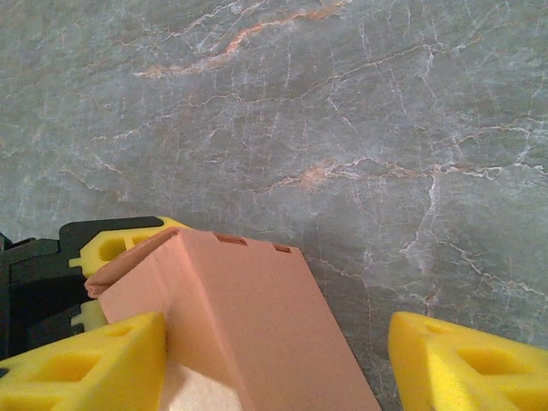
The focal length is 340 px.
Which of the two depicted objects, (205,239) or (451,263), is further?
(451,263)

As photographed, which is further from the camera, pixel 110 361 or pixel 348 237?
pixel 348 237

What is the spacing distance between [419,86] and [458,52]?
0.023 metres

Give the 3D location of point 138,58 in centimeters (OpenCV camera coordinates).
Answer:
(-11.5, -11.9, 27.5)

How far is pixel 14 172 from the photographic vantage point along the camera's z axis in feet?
1.138

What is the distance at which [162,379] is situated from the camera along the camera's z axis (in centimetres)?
8.9

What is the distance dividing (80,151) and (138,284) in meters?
0.249

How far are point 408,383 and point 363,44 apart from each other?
16.7cm

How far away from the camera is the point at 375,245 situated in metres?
0.166

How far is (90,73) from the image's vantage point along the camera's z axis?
30.5 cm

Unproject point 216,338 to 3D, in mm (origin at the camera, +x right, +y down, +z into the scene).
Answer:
(-15, 34, 83)

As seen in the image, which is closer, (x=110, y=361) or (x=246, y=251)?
(x=110, y=361)

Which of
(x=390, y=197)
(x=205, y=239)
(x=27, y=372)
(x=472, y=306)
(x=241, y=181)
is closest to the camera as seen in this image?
(x=27, y=372)

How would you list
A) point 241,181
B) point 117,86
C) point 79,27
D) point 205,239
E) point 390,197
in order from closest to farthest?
1. point 205,239
2. point 390,197
3. point 241,181
4. point 117,86
5. point 79,27

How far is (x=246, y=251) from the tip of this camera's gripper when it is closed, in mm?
32

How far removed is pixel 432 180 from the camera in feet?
0.517

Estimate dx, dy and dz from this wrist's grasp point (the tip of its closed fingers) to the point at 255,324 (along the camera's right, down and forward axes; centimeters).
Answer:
(-0.7, 0.0, 0.3)

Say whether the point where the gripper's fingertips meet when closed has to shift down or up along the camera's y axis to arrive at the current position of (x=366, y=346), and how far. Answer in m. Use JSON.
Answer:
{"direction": "down", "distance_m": 0.034}

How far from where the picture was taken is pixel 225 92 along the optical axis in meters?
0.225

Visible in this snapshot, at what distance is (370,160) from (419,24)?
0.074 m

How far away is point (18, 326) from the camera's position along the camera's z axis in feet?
0.353

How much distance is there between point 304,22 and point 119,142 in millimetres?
171

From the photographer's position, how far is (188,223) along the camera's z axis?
22.4 centimetres

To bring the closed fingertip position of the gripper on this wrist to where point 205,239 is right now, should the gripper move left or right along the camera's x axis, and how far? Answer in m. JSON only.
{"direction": "left", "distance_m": 0.022}

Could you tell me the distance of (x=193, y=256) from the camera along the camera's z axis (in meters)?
0.092

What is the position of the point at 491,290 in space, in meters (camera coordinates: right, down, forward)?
(0.091, 0.037, 0.141)
